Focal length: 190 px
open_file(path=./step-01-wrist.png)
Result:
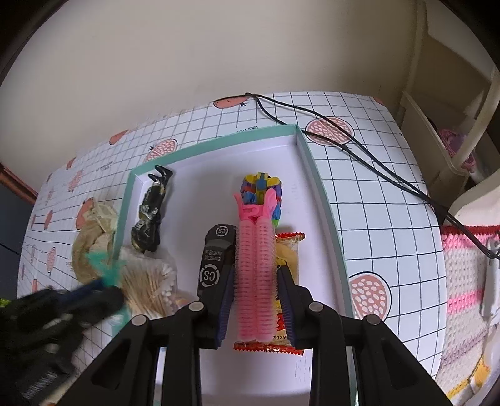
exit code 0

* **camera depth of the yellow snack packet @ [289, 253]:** 5.8 inches
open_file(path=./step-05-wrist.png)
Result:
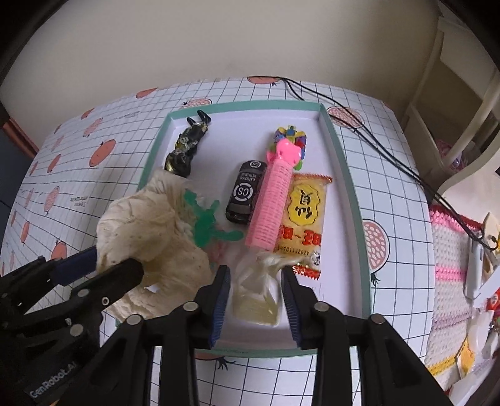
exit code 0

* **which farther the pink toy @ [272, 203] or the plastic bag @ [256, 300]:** the pink toy
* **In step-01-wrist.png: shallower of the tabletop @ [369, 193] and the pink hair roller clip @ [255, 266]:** the pink hair roller clip
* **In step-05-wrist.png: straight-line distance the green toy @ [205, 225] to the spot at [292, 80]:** 13.6 inches
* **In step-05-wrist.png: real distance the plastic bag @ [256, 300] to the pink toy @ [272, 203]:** 3.1 inches
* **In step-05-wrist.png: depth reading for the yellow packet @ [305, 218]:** 6.4 inches
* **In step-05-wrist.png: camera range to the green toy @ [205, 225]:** 6.4 inches
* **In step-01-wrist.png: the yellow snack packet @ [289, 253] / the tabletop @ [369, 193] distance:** 4.6 inches
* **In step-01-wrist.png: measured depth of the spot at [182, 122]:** 11.7 inches
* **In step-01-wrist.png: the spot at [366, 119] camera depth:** 8.8 inches
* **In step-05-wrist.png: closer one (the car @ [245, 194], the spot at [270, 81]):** the car @ [245, 194]
